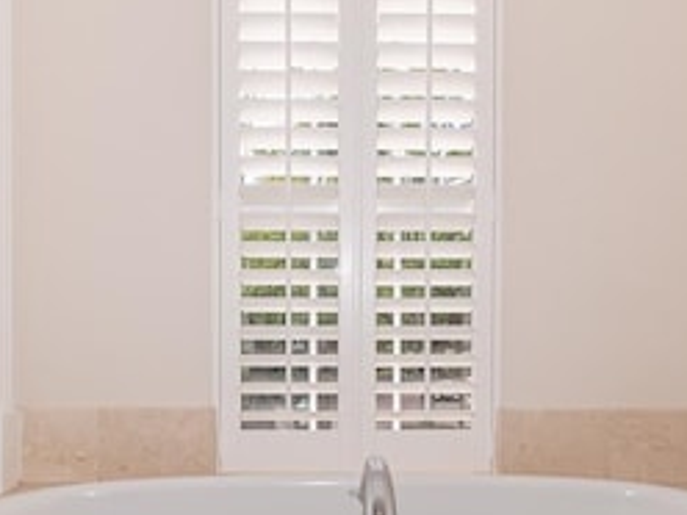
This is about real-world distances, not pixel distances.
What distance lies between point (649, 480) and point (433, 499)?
1.83 ft

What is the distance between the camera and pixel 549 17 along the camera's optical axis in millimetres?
1779

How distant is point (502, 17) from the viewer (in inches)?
70.1

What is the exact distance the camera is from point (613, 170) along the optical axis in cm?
176

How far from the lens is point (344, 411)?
5.65ft

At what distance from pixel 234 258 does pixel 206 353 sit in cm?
21

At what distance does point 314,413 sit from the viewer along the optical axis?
1723 millimetres

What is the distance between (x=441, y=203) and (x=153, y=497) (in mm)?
833

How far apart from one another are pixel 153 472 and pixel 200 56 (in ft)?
2.90

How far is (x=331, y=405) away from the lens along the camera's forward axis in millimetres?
1726

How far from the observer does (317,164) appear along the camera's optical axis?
175 cm

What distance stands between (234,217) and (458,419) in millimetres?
644

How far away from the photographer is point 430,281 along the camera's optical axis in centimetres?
174

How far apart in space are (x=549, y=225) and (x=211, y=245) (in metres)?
0.73

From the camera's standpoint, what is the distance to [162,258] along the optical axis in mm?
1739

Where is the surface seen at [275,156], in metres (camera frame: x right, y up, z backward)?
(-0.14, 0.21, -1.75)

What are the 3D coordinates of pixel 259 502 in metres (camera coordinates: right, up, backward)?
(-0.15, -0.43, -1.42)

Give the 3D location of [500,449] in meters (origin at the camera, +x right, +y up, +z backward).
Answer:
(0.34, -0.42, -1.72)
